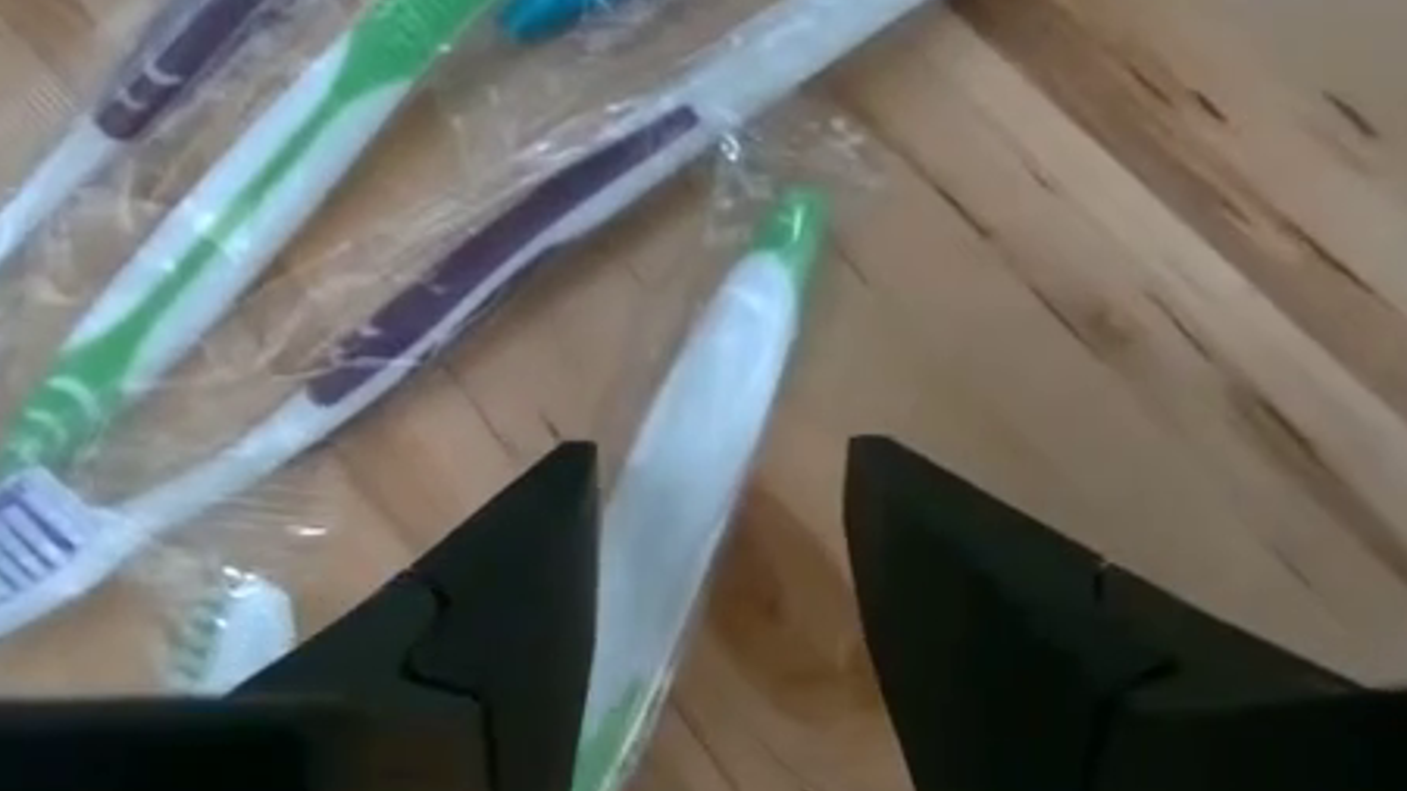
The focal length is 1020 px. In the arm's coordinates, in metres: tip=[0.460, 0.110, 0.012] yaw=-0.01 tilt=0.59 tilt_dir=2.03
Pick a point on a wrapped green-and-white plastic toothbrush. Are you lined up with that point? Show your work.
Wrapped green-and-white plastic toothbrush: at (698, 442)
Spot straight below the gripper: (763, 469)
Gap right in the picture ≈ -0.007 m
Gap up in the picture ≈ 0.003 m
Picture right, in the arm's axes = (cos(yaw), sin(yaw)) = (cos(-0.01), sin(-0.01)) = (1.000, -0.010)
Picture up, in the arm's axes = (-sin(yaw), cos(yaw)) = (0.010, 1.000)
Move = gap right * picture right + gap up * picture up = -0.007 * (1.000, -0.010) + 0.003 * (0.010, 1.000) = (-0.007, 0.003) m
New position = tip + move = (0.460, 0.110) + (-0.007, 0.003) = (0.453, 0.113) m
Length of the move = sqrt((-0.007)^2 + 0.003^2) = 0.008 m
Lined up (within 0.02 m)? 0.008 < 0.02, so yes
